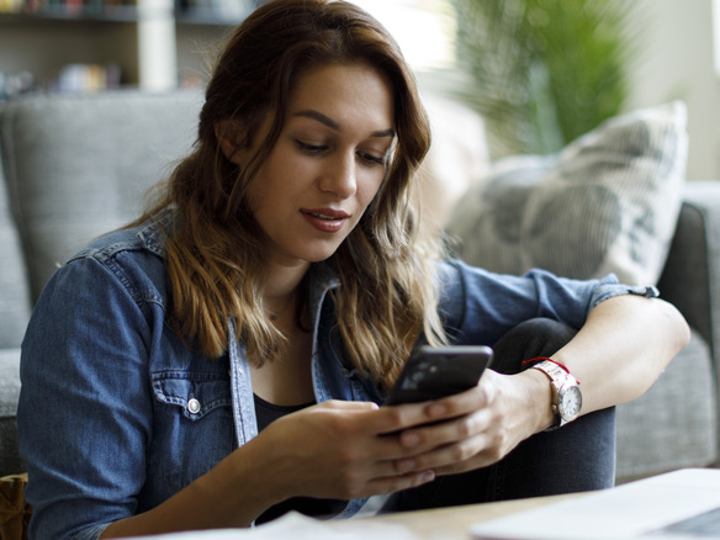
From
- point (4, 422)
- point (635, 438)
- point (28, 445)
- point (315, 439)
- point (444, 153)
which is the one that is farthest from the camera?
point (444, 153)

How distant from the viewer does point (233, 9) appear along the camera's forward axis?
11.6 ft

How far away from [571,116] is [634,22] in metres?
0.49

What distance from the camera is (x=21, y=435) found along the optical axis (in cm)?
87

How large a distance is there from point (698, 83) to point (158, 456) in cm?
263

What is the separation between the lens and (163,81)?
3367 mm

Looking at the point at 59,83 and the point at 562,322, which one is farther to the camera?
the point at 59,83

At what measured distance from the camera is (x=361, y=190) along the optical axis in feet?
3.31

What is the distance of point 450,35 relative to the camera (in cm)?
314

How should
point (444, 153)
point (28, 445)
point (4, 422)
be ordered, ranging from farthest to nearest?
point (444, 153)
point (4, 422)
point (28, 445)

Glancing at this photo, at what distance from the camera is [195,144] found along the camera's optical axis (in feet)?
3.57

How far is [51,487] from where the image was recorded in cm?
84

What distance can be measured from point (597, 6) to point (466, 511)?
261cm

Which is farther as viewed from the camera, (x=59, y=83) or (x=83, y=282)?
(x=59, y=83)

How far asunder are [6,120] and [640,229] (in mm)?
1226

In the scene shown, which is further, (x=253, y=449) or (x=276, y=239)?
(x=276, y=239)

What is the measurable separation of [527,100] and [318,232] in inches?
88.0

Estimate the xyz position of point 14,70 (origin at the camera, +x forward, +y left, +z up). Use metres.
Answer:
(3.47, 1.25, 0.72)

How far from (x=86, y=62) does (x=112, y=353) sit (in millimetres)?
2963

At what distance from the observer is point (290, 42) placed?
38.9 inches

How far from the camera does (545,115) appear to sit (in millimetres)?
3018

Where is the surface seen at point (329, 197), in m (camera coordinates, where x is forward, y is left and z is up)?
(0.98, 0.03, 0.08)

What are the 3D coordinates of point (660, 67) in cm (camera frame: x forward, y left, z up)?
(318, -103, 69)
